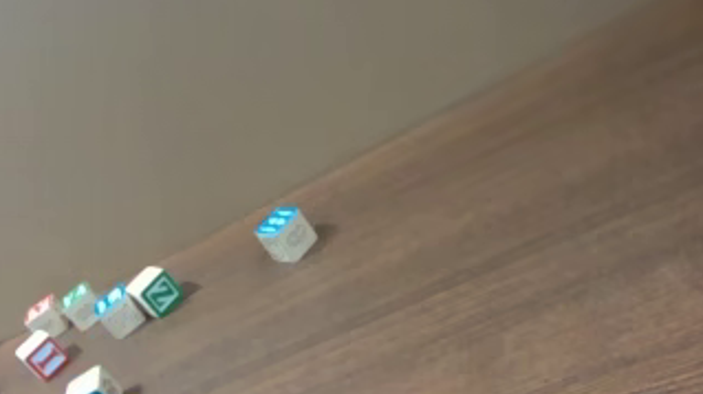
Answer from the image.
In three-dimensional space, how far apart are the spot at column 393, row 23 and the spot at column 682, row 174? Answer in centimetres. 26.8 centimetres
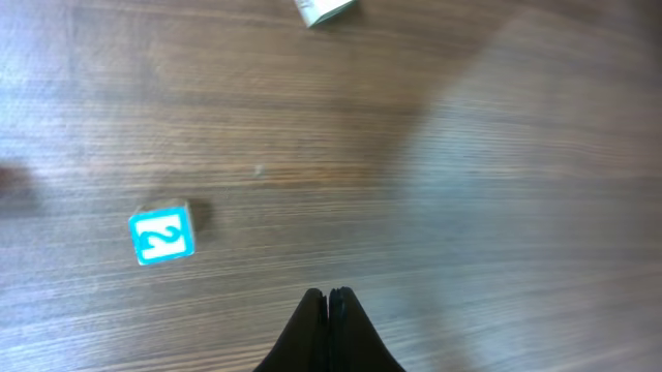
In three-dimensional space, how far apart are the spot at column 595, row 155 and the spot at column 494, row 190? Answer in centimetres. 13.8 centimetres
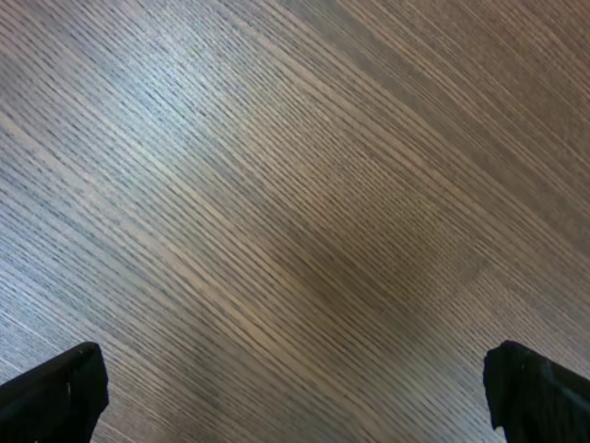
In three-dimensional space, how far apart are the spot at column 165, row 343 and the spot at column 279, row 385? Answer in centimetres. 5.3 centimetres
